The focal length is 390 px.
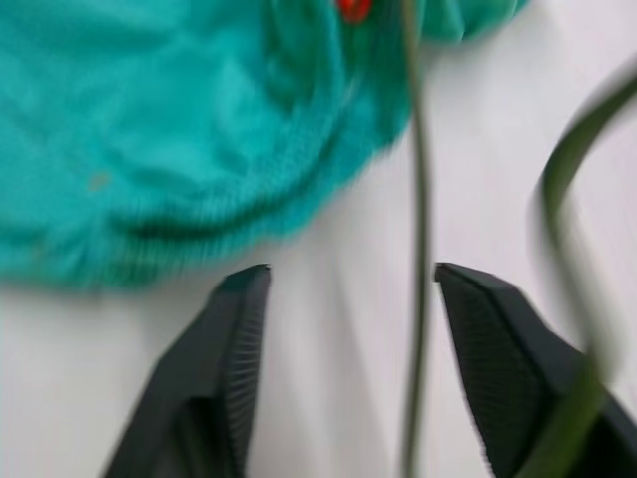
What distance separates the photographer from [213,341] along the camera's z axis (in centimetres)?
6.7

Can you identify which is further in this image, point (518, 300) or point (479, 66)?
point (479, 66)

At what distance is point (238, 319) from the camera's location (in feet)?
0.23

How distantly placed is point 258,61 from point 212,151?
4.3 cm

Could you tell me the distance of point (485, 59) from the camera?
0.734 ft

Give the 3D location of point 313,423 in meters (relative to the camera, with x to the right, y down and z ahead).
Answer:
(0.000, 0.068, 0.144)

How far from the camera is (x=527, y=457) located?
0.07 meters

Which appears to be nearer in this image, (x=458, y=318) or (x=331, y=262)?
(x=458, y=318)

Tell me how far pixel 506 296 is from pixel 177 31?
142 millimetres

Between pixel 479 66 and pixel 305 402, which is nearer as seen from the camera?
pixel 305 402

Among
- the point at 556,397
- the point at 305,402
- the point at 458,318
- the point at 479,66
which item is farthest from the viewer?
the point at 479,66

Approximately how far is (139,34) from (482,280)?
0.458 ft

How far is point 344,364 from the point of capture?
151 millimetres

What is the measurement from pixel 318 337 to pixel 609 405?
10.0 centimetres

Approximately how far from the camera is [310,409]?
0.14 metres

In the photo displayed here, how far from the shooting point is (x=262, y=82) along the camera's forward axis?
148mm

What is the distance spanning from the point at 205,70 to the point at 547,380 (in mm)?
142

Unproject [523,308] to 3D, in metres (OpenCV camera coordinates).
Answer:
(0.039, 0.013, 0.073)

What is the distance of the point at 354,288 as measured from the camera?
15.5 cm

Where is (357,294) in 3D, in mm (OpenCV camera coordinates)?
(17, 22, 156)

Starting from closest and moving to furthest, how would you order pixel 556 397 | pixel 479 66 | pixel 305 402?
pixel 556 397 → pixel 305 402 → pixel 479 66

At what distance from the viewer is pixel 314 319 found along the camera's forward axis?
5.85 inches
